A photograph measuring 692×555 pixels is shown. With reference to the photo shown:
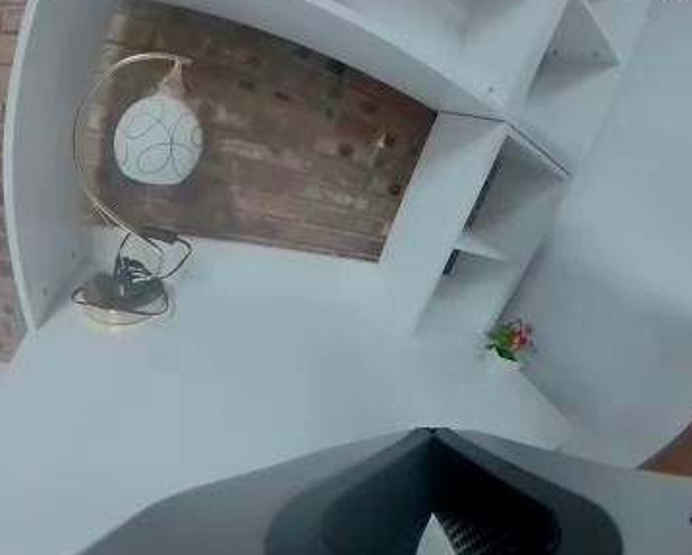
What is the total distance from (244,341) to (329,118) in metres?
0.525

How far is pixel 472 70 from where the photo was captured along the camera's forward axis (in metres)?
0.510

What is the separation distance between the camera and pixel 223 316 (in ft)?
1.890

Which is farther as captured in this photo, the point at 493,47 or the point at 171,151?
the point at 493,47

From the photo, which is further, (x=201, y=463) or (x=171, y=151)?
(x=171, y=151)

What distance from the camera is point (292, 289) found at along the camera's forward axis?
0.746 m

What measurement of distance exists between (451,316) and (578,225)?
1.593 ft

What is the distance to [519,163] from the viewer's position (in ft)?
2.260

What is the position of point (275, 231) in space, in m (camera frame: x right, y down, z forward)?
(-0.184, -0.119, 0.770)

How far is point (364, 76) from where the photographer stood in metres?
0.629

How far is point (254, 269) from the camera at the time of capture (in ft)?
2.315

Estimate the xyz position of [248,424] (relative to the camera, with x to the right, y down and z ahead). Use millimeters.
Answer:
(-141, 197, 383)

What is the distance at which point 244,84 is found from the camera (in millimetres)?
574

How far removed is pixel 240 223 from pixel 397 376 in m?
0.517

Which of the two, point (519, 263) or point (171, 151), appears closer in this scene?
point (171, 151)

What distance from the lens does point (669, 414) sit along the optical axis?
0.386 meters

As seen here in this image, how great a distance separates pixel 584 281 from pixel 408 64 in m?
0.731

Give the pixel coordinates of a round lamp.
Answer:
[153, 144]
